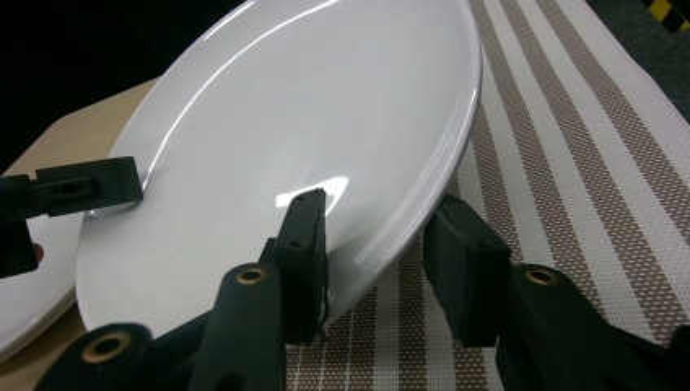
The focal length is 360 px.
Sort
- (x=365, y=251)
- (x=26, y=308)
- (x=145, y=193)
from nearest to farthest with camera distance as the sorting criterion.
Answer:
(x=365, y=251)
(x=145, y=193)
(x=26, y=308)

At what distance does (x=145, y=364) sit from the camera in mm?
57

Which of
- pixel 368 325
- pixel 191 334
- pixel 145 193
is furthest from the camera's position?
pixel 145 193

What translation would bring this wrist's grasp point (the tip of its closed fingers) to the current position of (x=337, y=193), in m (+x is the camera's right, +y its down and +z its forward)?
(-0.011, -0.007, 0.019)

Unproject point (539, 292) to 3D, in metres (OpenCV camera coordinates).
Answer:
(0.035, 0.018, 0.063)

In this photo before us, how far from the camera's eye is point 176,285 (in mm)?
145

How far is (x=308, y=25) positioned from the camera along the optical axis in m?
0.19

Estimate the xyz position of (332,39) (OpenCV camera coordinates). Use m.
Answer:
(-0.006, -0.079, 0.179)

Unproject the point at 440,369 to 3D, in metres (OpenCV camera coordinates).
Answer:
(0.039, 0.071, 0.143)

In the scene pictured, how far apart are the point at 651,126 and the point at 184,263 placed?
9.09 inches

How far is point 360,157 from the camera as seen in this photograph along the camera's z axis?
13.3 cm

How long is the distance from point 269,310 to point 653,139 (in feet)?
0.65

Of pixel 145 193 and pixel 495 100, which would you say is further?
pixel 495 100

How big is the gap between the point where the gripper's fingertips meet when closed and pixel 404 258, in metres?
0.08

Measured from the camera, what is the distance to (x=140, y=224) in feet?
0.58

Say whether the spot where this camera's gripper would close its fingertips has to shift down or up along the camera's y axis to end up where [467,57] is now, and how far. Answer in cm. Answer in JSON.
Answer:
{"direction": "up", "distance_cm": 4.5}

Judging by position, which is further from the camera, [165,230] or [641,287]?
[165,230]

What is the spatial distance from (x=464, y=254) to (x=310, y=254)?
0.102 ft

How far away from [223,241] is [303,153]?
0.05 meters

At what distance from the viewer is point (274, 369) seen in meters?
0.05

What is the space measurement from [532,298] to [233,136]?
16.6 cm

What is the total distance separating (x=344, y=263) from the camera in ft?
0.30

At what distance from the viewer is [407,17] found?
0.475 feet

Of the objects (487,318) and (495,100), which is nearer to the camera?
(487,318)

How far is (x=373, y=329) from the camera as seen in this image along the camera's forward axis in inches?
6.48

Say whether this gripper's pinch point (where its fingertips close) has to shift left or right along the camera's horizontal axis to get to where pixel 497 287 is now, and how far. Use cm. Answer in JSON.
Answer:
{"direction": "right", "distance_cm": 2.2}

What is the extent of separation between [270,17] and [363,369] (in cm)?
19.7
